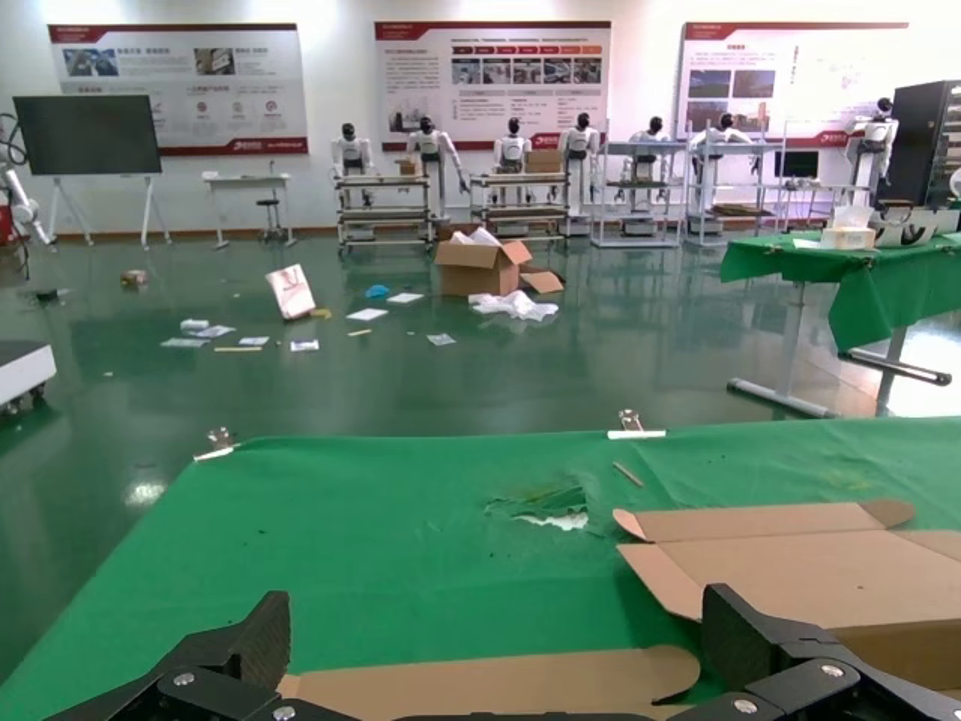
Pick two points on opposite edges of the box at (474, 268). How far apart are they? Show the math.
True size ≈ 62.0 cm
Edges: (440, 269), (518, 267)
Apparent size = √((518 - 440)² + (269 - 267)²) = 78 px
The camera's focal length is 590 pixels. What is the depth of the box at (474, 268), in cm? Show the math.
Distance from the camera = focal length × true size / apparent size = 590 × 62.0 / 78 = 469.0 cm
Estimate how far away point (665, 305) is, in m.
4.376
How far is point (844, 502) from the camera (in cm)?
61.5
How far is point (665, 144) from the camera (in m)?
6.829
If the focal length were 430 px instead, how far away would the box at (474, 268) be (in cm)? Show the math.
Distance from the camera = focal length × true size / apparent size = 430 × 62.0 / 78 = 341.8 cm
